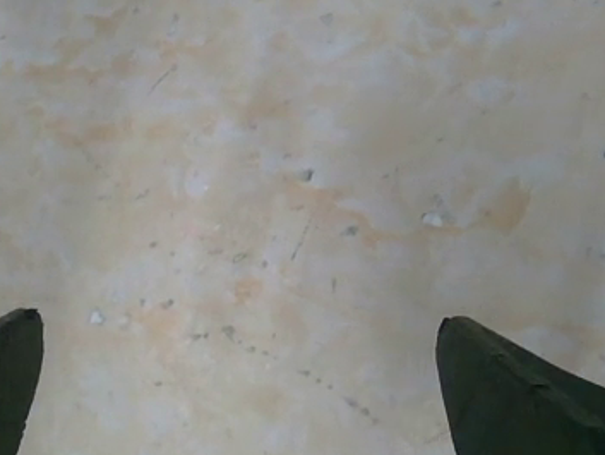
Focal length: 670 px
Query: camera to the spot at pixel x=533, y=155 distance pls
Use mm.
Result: 249
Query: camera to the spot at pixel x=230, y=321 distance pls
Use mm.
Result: 294
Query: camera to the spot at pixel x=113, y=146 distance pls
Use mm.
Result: 327
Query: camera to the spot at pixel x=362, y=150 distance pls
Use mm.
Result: 275
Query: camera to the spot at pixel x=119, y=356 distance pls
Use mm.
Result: 317
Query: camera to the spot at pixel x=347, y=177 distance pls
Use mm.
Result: 277
